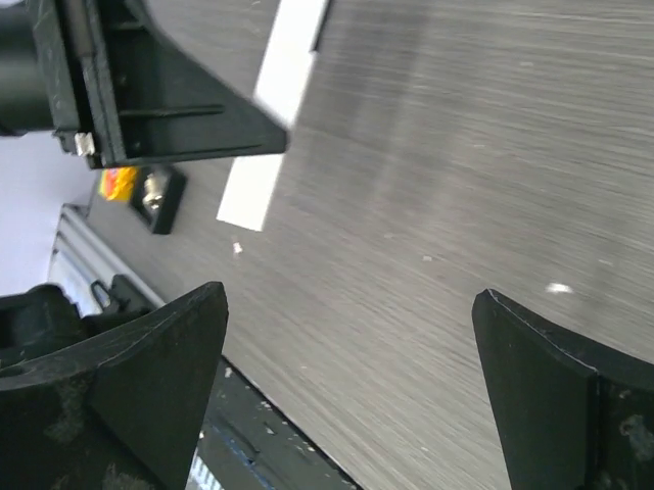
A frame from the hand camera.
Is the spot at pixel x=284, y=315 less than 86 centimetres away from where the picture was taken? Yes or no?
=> Yes.
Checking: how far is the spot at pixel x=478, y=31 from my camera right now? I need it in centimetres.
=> The camera is 27 centimetres from the spot at pixel x=478, y=31.
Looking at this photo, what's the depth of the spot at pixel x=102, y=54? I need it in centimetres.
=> Depth: 20 centimetres.
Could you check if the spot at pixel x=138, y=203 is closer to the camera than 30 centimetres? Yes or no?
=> No.
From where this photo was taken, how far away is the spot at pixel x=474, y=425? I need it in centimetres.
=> I'd estimate 26 centimetres.
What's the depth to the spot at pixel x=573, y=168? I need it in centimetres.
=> Close to 23 centimetres.
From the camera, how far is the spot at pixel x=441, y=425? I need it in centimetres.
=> 28 centimetres.
